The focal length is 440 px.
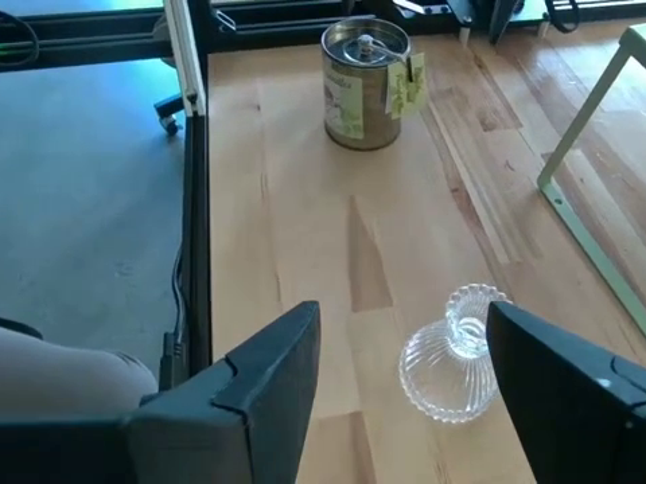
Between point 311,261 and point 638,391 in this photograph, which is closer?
point 638,391

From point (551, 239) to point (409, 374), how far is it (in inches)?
6.82

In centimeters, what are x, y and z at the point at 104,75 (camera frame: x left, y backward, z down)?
(88.2, -187.0, -67.7)

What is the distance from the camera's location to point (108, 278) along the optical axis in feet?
4.376

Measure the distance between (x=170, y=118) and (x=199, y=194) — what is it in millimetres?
1393

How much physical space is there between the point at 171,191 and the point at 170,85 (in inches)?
22.08

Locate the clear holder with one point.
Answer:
(455,366)

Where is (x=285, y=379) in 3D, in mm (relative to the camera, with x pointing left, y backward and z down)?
(6, -76, 24)

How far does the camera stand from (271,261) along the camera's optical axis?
1.173ft

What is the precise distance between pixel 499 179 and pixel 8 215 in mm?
1579

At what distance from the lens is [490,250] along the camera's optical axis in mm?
352

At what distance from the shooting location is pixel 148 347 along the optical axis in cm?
120.9

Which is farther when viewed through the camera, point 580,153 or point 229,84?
point 229,84

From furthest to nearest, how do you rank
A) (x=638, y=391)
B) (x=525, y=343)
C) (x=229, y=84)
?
(x=229, y=84)
(x=525, y=343)
(x=638, y=391)

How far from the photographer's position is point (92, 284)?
4.343 ft

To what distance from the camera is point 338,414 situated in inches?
11.30

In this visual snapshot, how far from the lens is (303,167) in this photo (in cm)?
41.5

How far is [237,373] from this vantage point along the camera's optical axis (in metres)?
0.070
